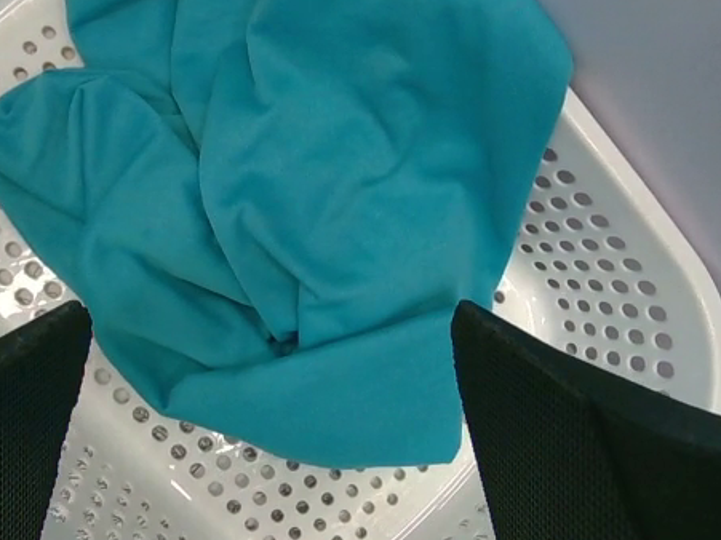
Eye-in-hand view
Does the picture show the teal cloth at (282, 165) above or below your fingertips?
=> above
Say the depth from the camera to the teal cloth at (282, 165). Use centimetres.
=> 25.5 centimeters
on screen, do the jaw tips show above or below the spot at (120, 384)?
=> above
